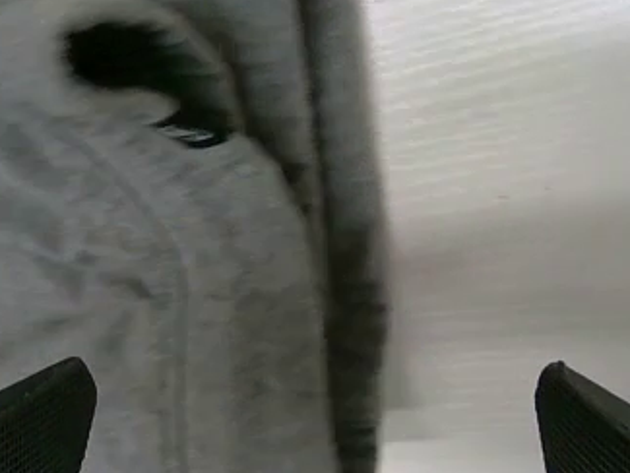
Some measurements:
Q: Tell me the distance from the camera to the spot at pixel (307, 196). Answer in inches. Use a full sentence.
A: The spot at pixel (307, 196) appears at a camera distance of 8.6 inches.
Q: The spot at pixel (221, 51) is how far from the camera? Answer in inches. Use a full sentence.
A: In this image, the depth of the spot at pixel (221, 51) is roughly 8.1 inches.
Q: Which one is more in the foreground, the spot at pixel (442, 346) or the spot at pixel (524, 84)? Use a full sentence.
A: Of the spot at pixel (524, 84) and the spot at pixel (442, 346), the one nearer the lens is the spot at pixel (524, 84).
Q: How far back from the lens is the spot at pixel (555, 258)? Answer in inches. Use a full sentence.
A: The range from the camera to the spot at pixel (555, 258) is 8.3 inches.
Q: Not the pixel distance, the real one: how far is the spot at pixel (442, 346) from the spot at pixel (570, 196)? Answer in inches. Use a full sentence.
A: The vector from the spot at pixel (442, 346) to the spot at pixel (570, 196) has a length of 2.4 inches.
Q: distance from camera to the spot at pixel (243, 152)? Answer in inches. Use a full sentence.
A: Relative to the camera, the spot at pixel (243, 152) sits at a depth of 8.1 inches.
